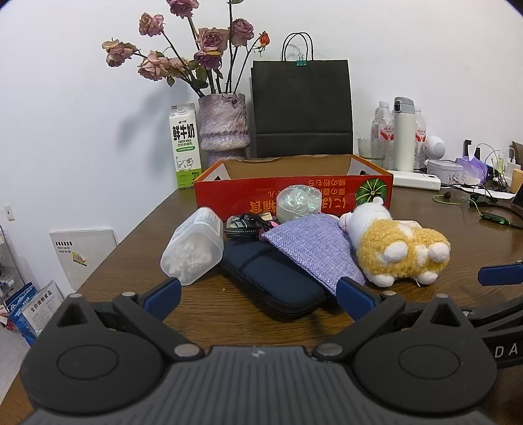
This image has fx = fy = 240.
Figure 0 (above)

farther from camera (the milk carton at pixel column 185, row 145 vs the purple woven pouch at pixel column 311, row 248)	The milk carton
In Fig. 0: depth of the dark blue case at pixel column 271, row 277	8.0 inches
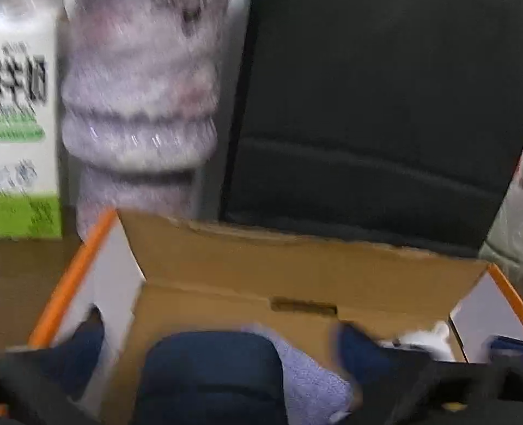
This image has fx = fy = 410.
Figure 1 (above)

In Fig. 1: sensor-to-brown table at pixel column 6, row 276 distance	11.7 inches
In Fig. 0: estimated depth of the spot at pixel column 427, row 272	7.7 inches
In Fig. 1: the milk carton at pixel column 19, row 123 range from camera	11.6 inches
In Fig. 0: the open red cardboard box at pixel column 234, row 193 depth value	14.9 inches
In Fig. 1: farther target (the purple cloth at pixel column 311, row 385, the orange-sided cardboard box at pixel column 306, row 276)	The orange-sided cardboard box
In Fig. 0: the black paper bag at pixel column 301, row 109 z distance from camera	22.5 inches
